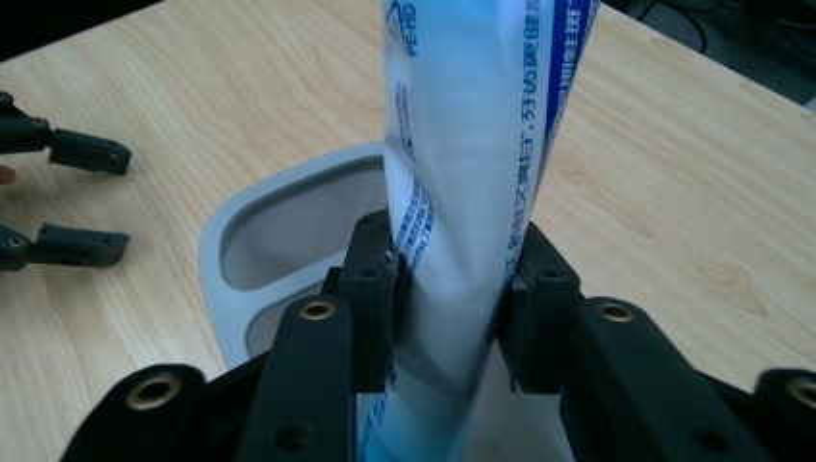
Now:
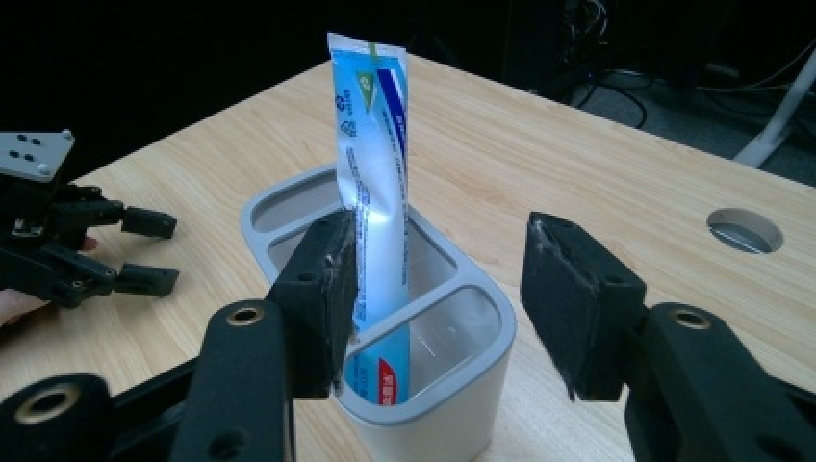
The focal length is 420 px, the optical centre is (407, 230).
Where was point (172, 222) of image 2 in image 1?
[124, 155]
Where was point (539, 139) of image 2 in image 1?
[639, 90]
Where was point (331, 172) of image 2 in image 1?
[368, 155]
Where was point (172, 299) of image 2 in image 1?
[120, 270]
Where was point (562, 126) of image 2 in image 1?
[672, 74]
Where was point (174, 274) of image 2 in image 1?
[122, 240]
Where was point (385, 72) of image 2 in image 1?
out of view
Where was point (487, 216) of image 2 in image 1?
[562, 201]
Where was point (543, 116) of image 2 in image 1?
[645, 55]
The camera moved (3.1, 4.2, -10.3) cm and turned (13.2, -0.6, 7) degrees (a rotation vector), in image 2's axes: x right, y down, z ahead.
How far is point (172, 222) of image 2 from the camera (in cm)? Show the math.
Same point in image 1: (124, 155)
Lens distortion: small
Corrected for the turn = (124, 155) rotated by (-13.2, 0.6, -7) degrees = (131, 287)
Parallax in y = 287 - 222 = 65 px
Pixels from centre = 287 - 230 = 57 px
Depth = (focal length * move down - pixels from centre * move ahead) / parallax = (420 * 4.2 - 57 * (-10.3)) / 65 = (1764 - (-587.1)) / 65 = 2351.1 / 65 = 36.2 cm
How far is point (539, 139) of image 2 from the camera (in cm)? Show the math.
Same point in image 1: (639, 90)
Lens distortion: small
Corrected for the turn = (639, 90) rotated by (-13.2, 0.6, -7) degrees = (620, 165)
Parallax in x = 620 - 539 = 81 px
Pixels from centre = 620 - 407 = 213 px
Depth = (focal length * move right - pixels from centre * move ahead) / parallax = (420 * 3.1 - 213 * (-10.3)) / 81 = (1302 - (-2193.9)) / 81 = 3495.9 / 81 = 43.2 cm
